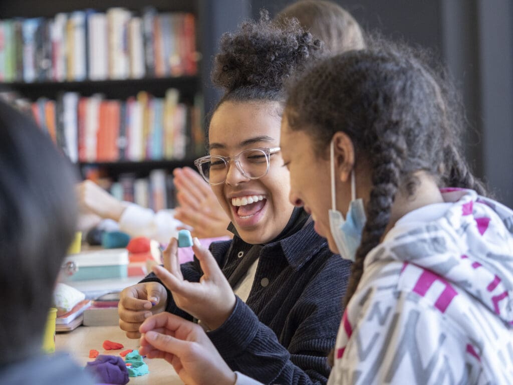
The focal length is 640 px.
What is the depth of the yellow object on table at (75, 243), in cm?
185.4
